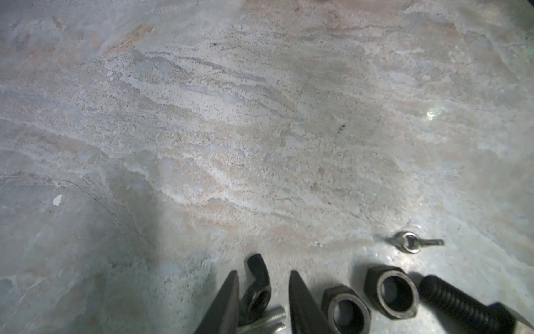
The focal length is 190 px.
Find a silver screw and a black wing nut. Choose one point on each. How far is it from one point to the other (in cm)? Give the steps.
Silver screw: pixel (261, 321), depth: about 11.2 cm
Black wing nut: pixel (256, 289), depth: about 10.9 cm
Gap across the image: about 2.0 cm
Depth gap = 11.2 - 10.9 = 0.3 cm
Total distance = sqrt(gap across the image^2 + depth gap^2) = sqrt(2.0^2 + 0.3^2) = 2.0 cm
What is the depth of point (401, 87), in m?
0.153
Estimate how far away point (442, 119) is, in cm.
14.3
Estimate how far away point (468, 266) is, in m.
0.115
